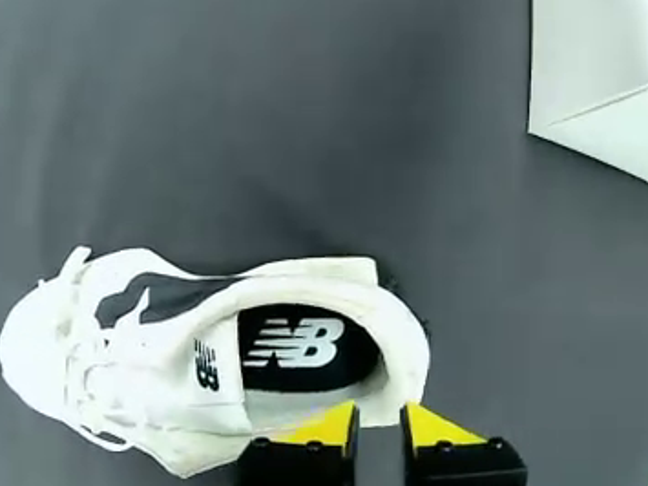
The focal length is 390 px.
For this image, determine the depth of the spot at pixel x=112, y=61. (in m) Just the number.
0.240
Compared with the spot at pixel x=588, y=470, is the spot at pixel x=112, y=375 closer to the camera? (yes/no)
yes
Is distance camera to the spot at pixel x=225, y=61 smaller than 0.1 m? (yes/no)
no
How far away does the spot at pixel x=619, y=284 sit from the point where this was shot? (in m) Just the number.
0.272
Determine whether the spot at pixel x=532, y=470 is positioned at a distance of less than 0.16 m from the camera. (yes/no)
no
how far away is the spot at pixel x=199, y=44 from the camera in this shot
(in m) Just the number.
0.246
